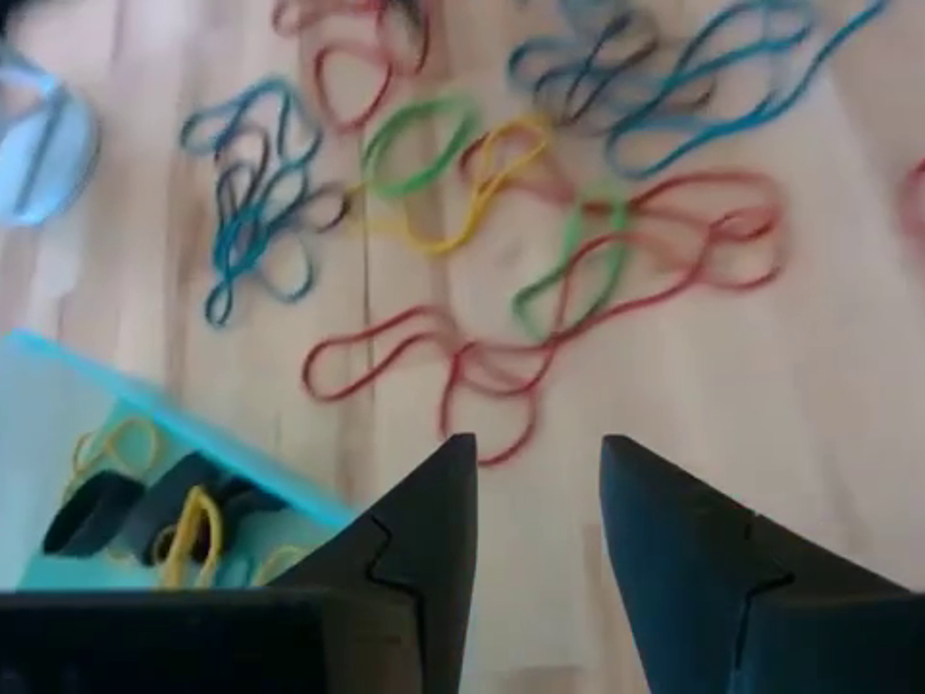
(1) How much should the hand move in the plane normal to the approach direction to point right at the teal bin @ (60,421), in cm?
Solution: 25 left and 10 down
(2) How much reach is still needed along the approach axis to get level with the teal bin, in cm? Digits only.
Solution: 21
